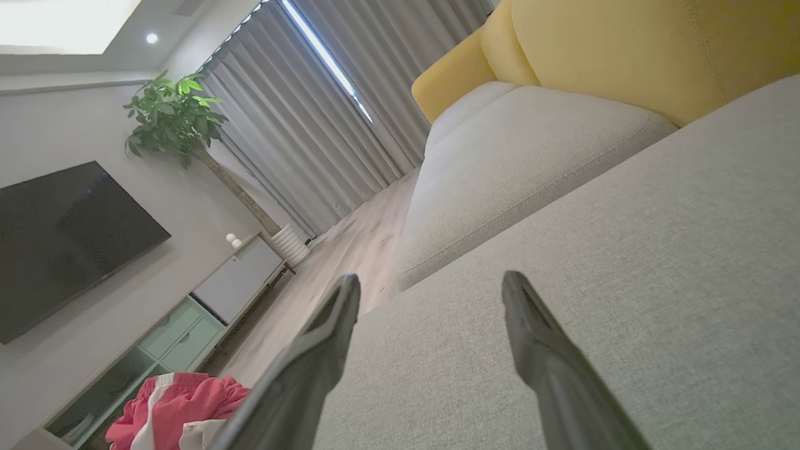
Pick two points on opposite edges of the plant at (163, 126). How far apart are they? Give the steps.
True span ≈ 80.5 cm
Opposite edges: (127, 151), (209, 96)
Span in pixels = √((209 - 127)² + (151 - 96)²) = 99 px
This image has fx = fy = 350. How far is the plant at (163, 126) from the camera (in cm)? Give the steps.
Distance = focal length × true span / span in pixels = 350 × 80.5 / 99 = 284.6 cm
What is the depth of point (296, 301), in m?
2.390
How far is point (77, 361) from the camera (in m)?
1.831
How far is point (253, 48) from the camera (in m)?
3.349
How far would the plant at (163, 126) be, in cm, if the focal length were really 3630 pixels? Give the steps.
Distance = focal length × true span / span in pixels = 3630 × 80.5 / 99 = 2951.7 cm
